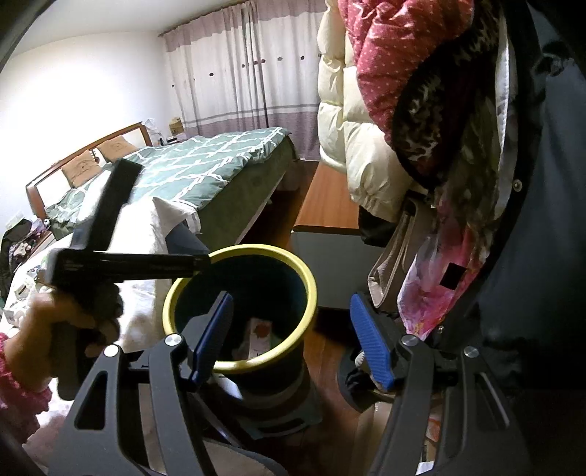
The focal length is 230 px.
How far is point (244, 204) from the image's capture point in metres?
1.276

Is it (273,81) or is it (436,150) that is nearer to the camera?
(436,150)

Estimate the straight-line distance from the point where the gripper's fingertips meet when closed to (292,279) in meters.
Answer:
0.239

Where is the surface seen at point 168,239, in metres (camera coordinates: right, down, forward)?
(-0.327, 0.000, 0.538)

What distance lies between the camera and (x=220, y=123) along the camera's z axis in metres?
2.785

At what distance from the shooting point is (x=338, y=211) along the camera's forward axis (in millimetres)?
701

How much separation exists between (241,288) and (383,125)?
0.366 m

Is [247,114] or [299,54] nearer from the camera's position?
[299,54]

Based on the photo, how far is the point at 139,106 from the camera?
7.294ft

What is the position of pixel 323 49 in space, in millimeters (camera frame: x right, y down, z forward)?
(52, -306, 266)

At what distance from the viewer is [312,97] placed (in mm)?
2379

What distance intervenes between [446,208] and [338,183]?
72.1 centimetres

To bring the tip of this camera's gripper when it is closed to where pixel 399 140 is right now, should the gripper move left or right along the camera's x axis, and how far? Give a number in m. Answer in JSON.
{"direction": "right", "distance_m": 0.093}

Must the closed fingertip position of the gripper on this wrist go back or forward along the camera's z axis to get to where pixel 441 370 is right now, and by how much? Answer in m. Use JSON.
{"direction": "back", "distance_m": 0.071}

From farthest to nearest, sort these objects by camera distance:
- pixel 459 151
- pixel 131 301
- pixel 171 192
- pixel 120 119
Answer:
pixel 120 119
pixel 171 192
pixel 131 301
pixel 459 151

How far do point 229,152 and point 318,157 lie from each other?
160.6cm

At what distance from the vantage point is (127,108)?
2042 millimetres

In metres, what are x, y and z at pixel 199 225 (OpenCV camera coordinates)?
(-0.269, -0.040, 0.620)

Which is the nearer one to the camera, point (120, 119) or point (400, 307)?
point (400, 307)

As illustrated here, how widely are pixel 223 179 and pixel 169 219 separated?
2.003 feet

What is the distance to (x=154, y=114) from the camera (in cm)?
252.7

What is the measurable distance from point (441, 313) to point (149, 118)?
3.585m

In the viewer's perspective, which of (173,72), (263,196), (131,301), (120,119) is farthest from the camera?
(173,72)

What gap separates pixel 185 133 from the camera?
2941 mm

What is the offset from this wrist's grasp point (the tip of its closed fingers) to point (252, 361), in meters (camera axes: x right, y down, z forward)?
(-0.044, 0.099, 0.093)

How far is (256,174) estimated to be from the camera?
140.2 centimetres

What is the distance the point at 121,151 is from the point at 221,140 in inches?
54.98
